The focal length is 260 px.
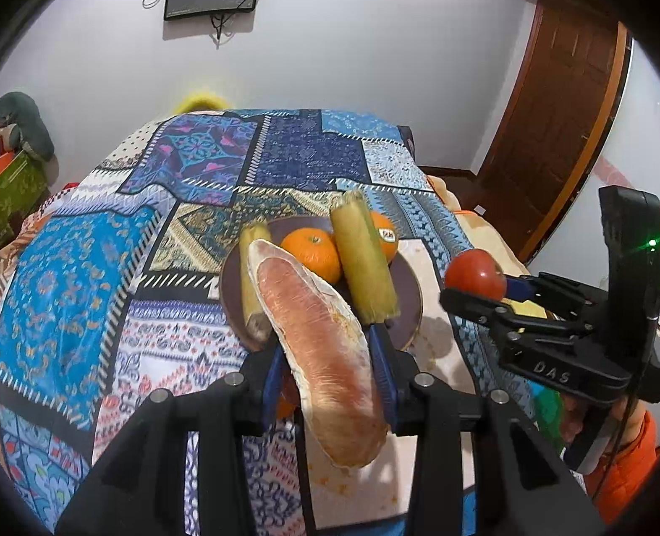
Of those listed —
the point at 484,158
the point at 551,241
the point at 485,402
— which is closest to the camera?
the point at 485,402

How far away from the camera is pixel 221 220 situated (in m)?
0.299

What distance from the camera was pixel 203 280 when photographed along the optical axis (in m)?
0.227

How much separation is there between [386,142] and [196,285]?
0.458 meters

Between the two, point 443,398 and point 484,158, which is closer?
point 443,398

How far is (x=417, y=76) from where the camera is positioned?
115.0 cm

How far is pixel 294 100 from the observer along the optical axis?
1092mm

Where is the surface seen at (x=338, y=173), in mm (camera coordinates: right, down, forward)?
(14, -159, 412)

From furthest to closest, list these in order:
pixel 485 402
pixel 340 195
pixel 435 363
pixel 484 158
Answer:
pixel 484 158 → pixel 340 195 → pixel 435 363 → pixel 485 402

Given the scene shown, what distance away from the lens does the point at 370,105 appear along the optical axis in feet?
4.084

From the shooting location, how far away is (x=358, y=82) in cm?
111.1

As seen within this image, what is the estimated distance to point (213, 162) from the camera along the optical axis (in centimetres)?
36.7

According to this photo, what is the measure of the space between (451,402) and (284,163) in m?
0.428

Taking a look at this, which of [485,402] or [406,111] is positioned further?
[406,111]

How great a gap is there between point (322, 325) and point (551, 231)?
4.507 ft

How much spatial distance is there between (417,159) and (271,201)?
5.463 feet

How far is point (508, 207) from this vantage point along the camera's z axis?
163.7 centimetres

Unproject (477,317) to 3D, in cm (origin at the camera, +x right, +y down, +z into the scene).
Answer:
(9.1, 3.1, 13.8)

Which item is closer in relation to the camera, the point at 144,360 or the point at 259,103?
the point at 144,360

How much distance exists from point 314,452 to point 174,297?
17.8 cm

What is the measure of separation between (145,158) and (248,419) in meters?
0.434

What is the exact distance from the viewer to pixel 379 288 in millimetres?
204

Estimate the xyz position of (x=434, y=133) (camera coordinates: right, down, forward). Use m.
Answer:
(0.734, -0.943, 1.536)
